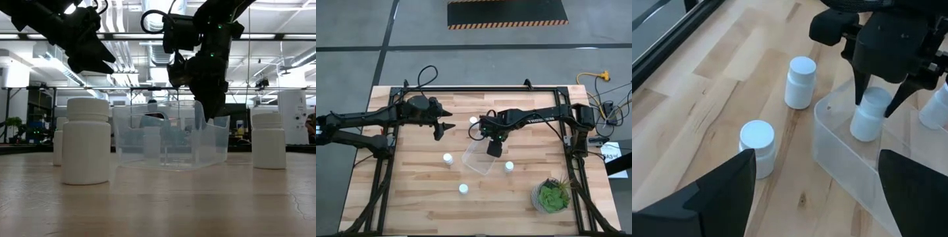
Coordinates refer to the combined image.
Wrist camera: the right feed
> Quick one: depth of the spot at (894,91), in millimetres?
335 millimetres, roughly.
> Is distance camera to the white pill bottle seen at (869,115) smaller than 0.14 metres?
no
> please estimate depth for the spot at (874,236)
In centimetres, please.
Looks like 29.1 centimetres.
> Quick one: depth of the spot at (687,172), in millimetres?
I'd estimate 317 millimetres.
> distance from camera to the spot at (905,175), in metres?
Roughly 0.084 metres from the viewpoint.
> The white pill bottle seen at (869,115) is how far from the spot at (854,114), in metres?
That's roughly 0.029 metres.
